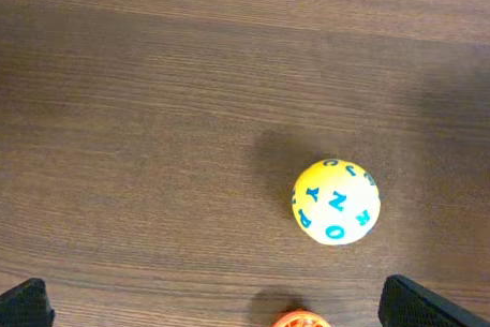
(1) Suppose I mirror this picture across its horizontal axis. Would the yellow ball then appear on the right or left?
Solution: right
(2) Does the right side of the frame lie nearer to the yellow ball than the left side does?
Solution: yes
